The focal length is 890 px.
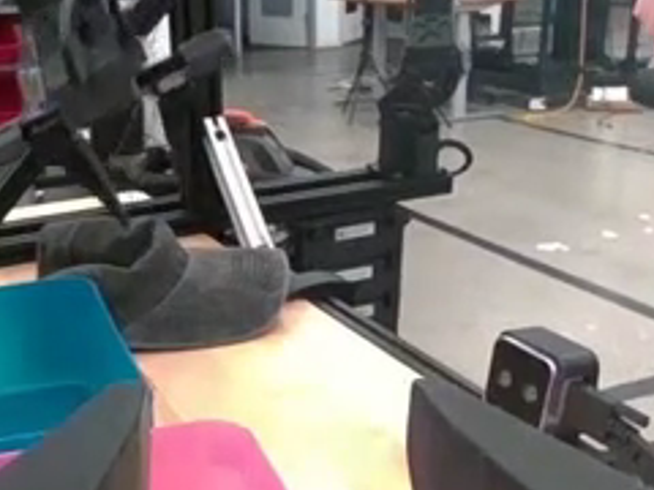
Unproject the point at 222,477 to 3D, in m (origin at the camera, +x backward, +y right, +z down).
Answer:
(-0.354, -0.043, 0.095)

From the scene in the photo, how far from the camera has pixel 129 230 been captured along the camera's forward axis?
0.665 meters

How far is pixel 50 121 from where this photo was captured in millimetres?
561

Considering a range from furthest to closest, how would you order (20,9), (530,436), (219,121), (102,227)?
(219,121) → (102,227) → (20,9) → (530,436)

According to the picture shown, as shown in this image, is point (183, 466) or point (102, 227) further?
point (102, 227)

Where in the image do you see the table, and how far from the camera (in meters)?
[350,488], 0.440 meters

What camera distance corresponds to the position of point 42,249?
69.4cm

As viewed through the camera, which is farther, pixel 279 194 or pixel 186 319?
pixel 279 194

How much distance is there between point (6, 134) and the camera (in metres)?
0.570

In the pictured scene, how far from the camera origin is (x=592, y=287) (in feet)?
9.744

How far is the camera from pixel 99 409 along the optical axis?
0.303 ft

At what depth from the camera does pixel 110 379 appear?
1.558 ft

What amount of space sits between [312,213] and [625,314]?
2.085 m

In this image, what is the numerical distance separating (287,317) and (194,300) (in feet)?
0.235

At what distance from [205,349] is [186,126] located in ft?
0.942

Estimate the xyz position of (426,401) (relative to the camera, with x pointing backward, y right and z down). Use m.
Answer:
(-0.100, 0.011, 0.017)

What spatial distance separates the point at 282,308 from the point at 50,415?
0.198 metres

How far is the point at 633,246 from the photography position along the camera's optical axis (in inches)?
130.96
